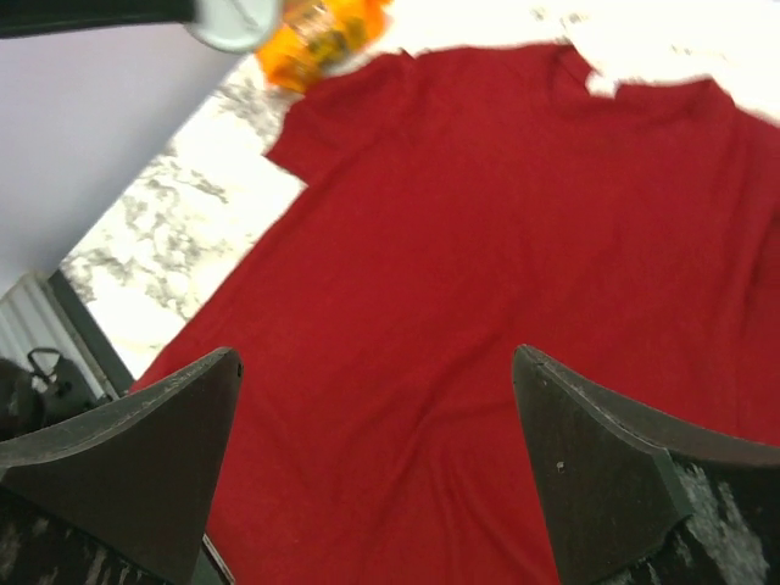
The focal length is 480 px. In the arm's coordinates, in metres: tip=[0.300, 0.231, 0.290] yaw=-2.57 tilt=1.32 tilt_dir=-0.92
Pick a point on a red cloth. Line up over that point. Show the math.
Red cloth: pixel (489, 207)
Going straight down, the gripper lands at: (498, 455)
Error right in the image ≈ 0.016 m
Error up in the image ≈ 0.230 m
Image right, in the arm's axes = (cos(yaw), sin(yaw)) = (cos(-2.57), sin(-2.57)) = (-0.841, -0.541)
Image up, in the arm's axes = (-sin(yaw), cos(yaw)) = (0.541, -0.841)
Move = error right × image right + error up × image up = 0.016 × (-0.841, -0.541) + 0.230 × (0.541, -0.841) = (0.111, -0.202) m
New position = tip + move = (0.300, 0.231) + (0.111, -0.202) = (0.411, 0.029) m
Length of the move = √(0.111² + (-0.202)²) = 0.230 m
Already lined up (within 0.02 m)? 0.230 ≥ 0.02, so no
